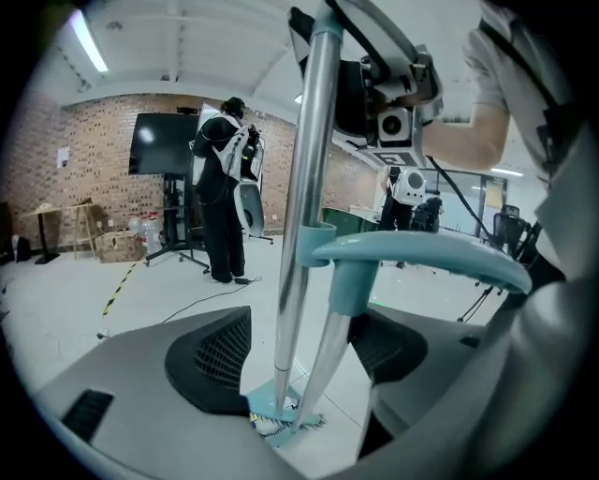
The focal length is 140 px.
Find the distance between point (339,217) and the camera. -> Around 1.85 m
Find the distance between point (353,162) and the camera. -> Around 4.01 m
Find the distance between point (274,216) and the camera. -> Around 2.88 m
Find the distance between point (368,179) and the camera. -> Around 4.75 m
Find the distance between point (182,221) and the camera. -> Around 1.70 m
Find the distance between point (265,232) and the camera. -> Around 2.83 m
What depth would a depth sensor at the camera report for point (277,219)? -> Around 2.94 m
